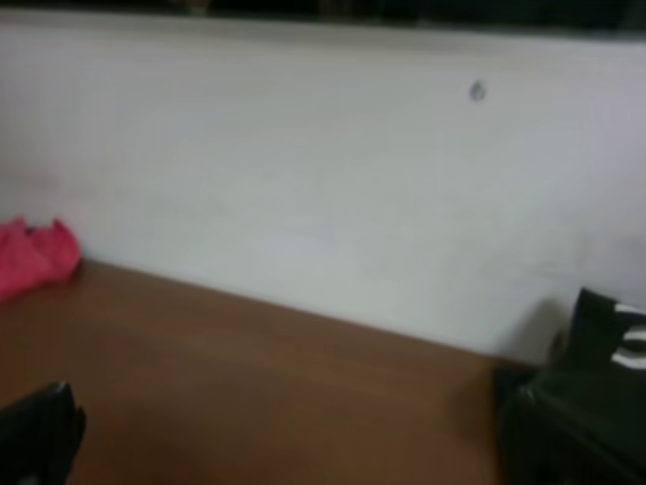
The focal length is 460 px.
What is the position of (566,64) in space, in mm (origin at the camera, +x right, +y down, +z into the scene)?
(253, -186, 493)

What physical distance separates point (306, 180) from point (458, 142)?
0.646ft

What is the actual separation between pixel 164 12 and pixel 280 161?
0.279 meters

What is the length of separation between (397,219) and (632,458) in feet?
1.777

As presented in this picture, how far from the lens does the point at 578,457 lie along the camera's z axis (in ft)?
0.247

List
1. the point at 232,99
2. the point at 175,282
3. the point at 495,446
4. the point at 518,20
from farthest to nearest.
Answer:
1. the point at 175,282
2. the point at 232,99
3. the point at 518,20
4. the point at 495,446

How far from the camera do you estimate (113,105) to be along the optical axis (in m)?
0.652

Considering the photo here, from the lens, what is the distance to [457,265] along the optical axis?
1.979ft

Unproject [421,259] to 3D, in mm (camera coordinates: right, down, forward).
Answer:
(129, 22, 614)

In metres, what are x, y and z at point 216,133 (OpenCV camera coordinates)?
(-0.147, -0.150, 0.624)

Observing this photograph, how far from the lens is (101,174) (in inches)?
27.77

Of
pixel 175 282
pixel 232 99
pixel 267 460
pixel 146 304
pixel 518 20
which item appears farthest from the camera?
pixel 175 282

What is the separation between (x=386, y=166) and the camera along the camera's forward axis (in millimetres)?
580

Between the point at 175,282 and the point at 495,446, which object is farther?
the point at 175,282

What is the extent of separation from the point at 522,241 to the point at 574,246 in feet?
0.185

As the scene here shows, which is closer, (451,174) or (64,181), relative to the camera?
(451,174)

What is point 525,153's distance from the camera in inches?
20.96

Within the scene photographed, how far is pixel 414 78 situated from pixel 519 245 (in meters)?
0.236

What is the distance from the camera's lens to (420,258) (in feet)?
2.014

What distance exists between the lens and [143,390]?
19.92 inches

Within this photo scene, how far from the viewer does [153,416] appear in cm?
47.3

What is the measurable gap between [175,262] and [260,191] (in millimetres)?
204

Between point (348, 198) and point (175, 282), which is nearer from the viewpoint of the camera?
point (348, 198)
